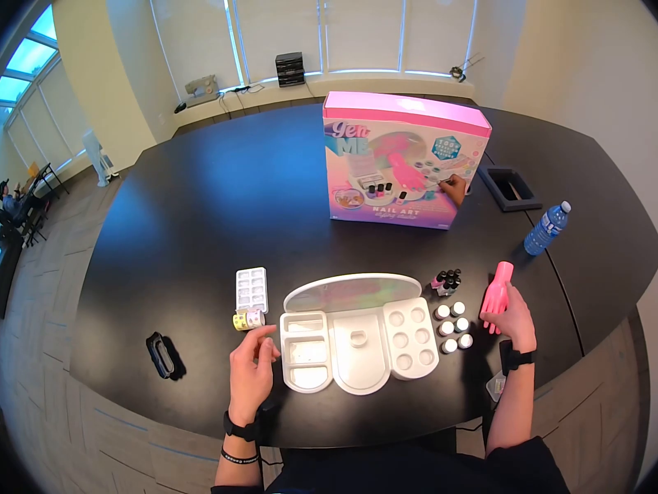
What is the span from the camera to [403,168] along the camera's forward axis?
1.542 ft

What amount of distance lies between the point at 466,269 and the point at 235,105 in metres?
2.472

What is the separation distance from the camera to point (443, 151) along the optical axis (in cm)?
41.5

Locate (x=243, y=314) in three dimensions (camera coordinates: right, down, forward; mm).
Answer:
(-174, 138, 481)

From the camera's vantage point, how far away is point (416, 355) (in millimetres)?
412

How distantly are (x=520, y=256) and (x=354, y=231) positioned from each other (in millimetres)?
481

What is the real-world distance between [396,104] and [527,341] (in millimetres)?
474

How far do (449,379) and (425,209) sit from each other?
38.0 centimetres

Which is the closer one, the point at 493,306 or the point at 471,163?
the point at 471,163

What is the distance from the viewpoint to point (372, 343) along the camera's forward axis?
0.440 meters

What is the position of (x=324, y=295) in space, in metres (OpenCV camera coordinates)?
(-0.009, 0.096, 0.494)

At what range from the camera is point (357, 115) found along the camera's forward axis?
39.0cm

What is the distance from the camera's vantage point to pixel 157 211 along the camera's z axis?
206.5 centimetres

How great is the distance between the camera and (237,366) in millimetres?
330

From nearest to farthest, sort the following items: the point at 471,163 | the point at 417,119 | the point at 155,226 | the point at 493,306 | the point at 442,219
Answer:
the point at 417,119 → the point at 471,163 → the point at 493,306 → the point at 442,219 → the point at 155,226

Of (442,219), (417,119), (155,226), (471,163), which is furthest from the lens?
(155,226)

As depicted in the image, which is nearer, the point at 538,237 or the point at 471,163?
the point at 471,163

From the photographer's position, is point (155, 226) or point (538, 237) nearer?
point (538, 237)

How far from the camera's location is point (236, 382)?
32.3cm

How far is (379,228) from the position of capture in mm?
636

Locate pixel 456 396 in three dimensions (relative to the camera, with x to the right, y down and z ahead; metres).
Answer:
(0.254, 0.306, 0.399)

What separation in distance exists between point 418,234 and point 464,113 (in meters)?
0.337

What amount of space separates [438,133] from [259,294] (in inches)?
19.06
